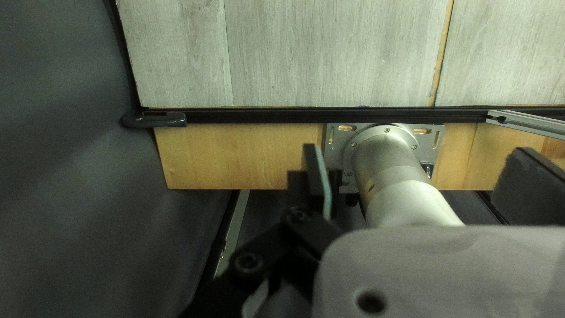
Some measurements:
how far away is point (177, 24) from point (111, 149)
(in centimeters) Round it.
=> I'd say 20 centimeters.
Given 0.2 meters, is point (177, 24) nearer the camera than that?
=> No.
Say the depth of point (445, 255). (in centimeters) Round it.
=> I'd say 7 centimeters.
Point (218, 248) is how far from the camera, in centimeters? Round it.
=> Looks like 70 centimeters.
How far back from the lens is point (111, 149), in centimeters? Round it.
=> Roughly 45 centimeters from the viewpoint.
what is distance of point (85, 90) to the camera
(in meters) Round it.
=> Roughly 0.41 meters.
